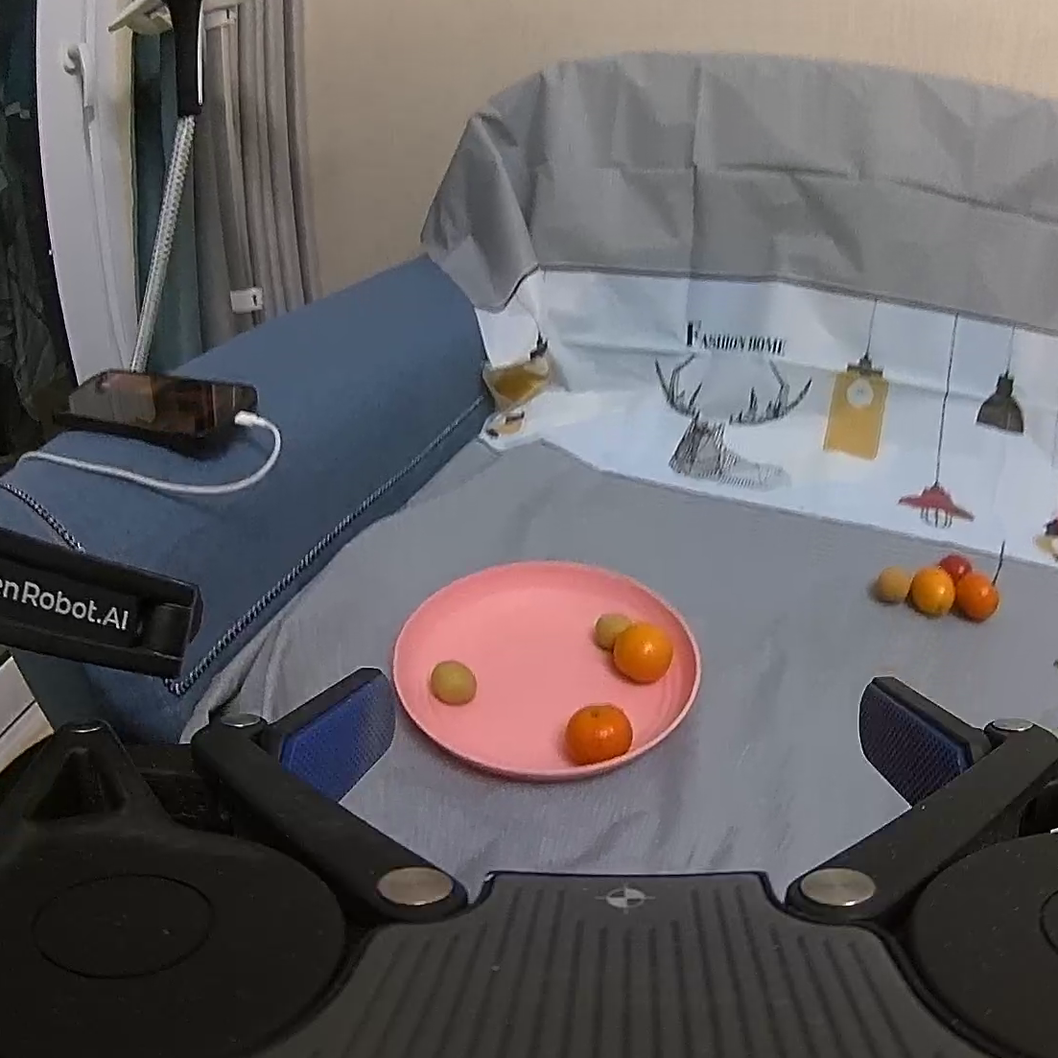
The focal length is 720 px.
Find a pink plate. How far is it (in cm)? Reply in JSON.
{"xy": [520, 623], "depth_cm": 50.8}
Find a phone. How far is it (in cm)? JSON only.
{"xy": [184, 415], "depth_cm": 41.7}
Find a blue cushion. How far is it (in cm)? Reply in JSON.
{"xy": [365, 376], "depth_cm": 58.8}
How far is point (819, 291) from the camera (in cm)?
74.4
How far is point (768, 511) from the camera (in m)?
0.67
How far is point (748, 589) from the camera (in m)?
0.57
